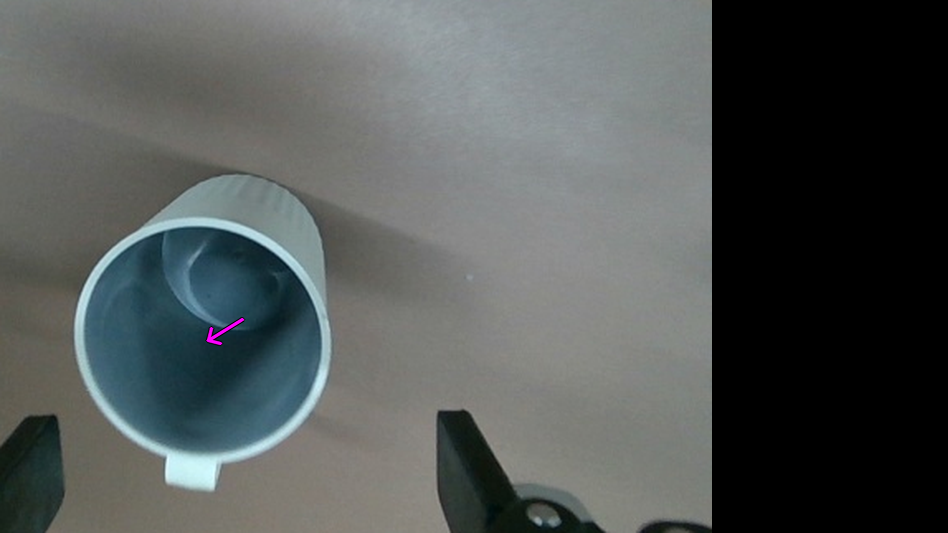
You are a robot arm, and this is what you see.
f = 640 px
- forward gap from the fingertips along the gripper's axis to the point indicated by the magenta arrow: 11.0 cm
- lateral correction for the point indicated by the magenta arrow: left
